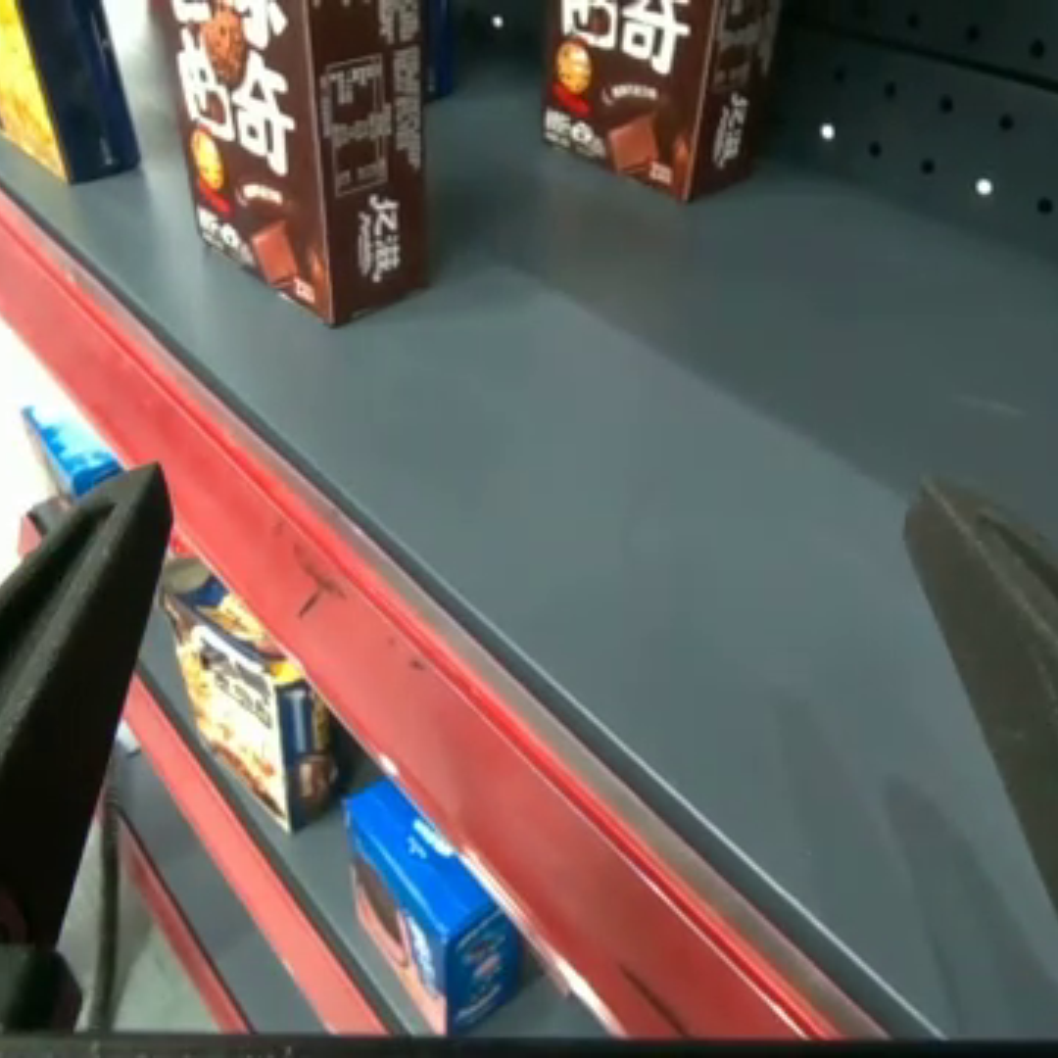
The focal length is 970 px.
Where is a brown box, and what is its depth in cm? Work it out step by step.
Pixel: (653, 60)
Opposite edges: (548, 99), (762, 99)
Apparent span = 762 - 548 = 214 px
True span ≈ 9.6 cm
Distance from the camera = focal length * true span / apparent span = 970 * 9.6 / 214 = 43.5 cm
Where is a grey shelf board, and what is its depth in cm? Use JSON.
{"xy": [630, 430], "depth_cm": 30.3}
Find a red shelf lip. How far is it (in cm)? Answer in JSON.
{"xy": [674, 959], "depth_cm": 20.5}
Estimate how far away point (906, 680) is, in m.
0.233
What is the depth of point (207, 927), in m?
0.874
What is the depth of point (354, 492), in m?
0.282
